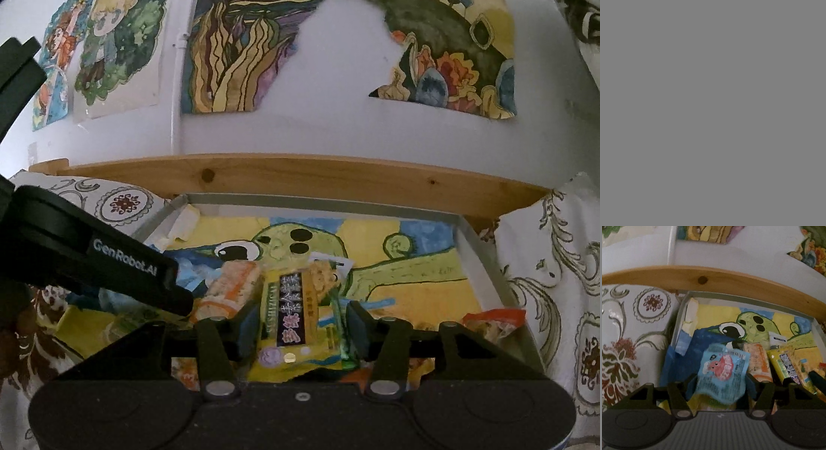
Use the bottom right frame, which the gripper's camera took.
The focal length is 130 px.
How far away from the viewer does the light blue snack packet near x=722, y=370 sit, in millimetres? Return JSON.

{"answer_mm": 144}

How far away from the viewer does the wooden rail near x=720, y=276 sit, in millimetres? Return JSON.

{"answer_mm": 250}

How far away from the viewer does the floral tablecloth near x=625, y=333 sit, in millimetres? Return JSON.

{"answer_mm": 157}

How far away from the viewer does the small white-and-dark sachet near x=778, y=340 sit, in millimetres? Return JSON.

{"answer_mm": 241}

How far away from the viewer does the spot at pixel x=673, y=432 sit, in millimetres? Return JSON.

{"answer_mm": 43}

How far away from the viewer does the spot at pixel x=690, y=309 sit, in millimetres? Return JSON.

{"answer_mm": 248}

